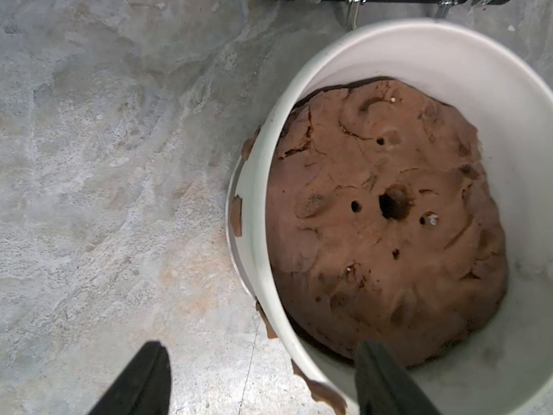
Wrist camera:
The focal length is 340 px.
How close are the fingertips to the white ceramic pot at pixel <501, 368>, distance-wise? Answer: Distance is 0.174 m.
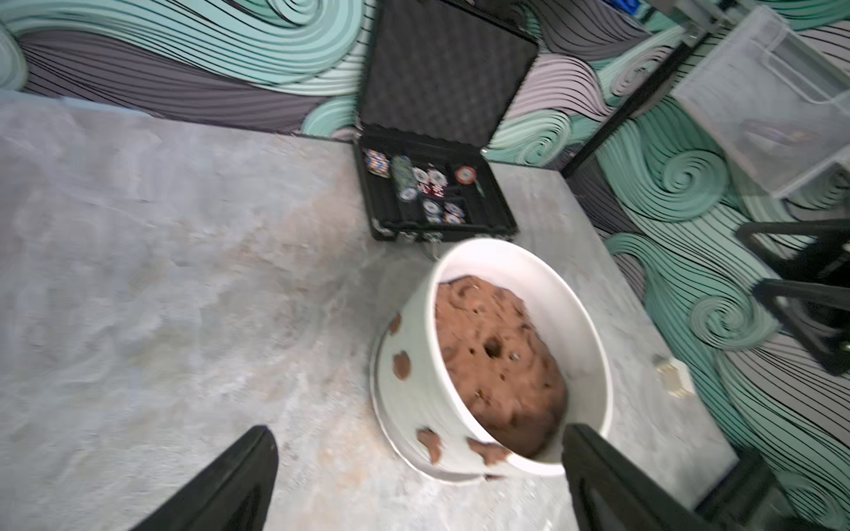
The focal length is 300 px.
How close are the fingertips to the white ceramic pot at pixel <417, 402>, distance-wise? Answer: Distance is 0.172 m.
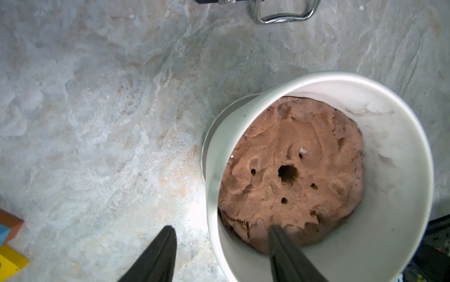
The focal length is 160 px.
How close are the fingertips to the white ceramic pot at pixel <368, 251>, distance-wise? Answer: Distance is 0.174 m.
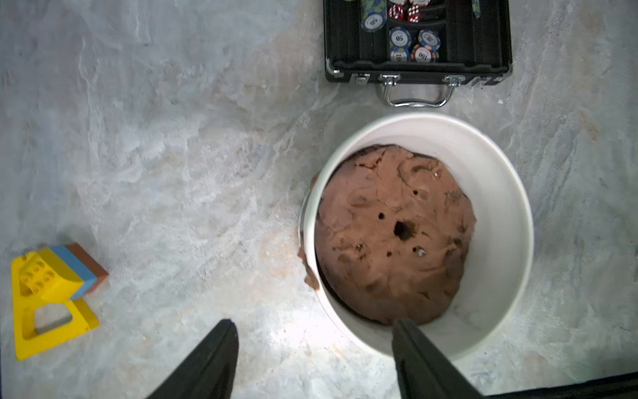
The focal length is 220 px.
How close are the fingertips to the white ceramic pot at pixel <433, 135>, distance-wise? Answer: Distance is 0.214 m.
